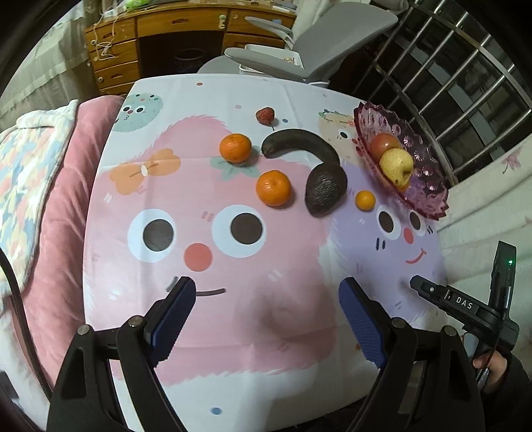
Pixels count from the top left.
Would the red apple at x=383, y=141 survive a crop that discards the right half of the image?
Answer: No.
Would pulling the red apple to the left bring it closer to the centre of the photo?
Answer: Yes.
